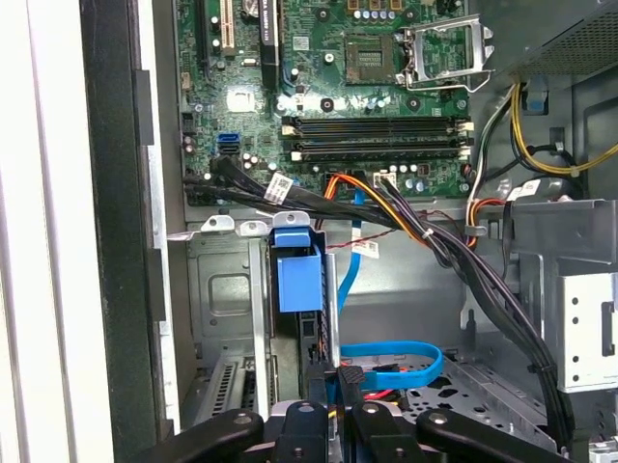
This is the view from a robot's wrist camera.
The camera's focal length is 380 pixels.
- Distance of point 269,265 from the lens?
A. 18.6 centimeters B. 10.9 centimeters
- A
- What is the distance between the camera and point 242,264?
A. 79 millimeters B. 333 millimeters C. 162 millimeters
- B
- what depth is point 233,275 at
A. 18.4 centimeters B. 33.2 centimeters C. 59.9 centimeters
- B
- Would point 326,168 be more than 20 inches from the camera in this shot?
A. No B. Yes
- A
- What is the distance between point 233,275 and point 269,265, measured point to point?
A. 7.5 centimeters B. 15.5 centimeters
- B
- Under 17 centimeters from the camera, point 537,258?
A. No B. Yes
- A
